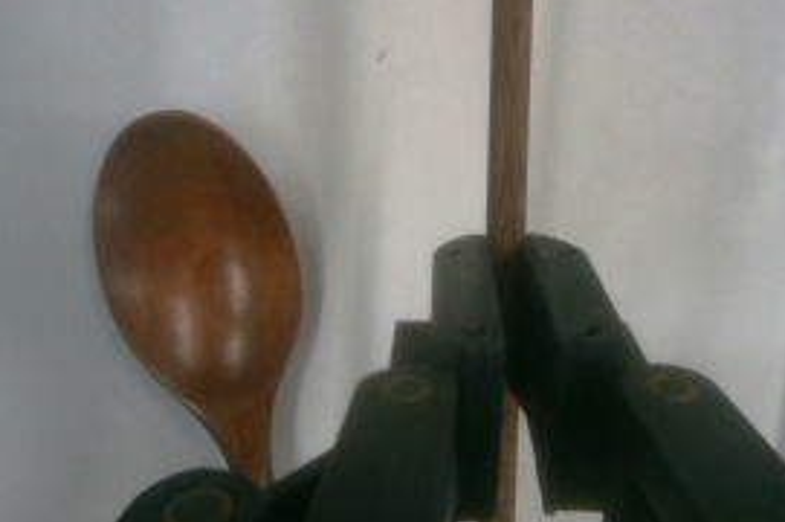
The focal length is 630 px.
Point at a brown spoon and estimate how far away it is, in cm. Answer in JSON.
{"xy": [195, 247], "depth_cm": 13.1}
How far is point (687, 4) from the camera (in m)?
0.177
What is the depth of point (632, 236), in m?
0.179
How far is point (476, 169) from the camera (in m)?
0.166
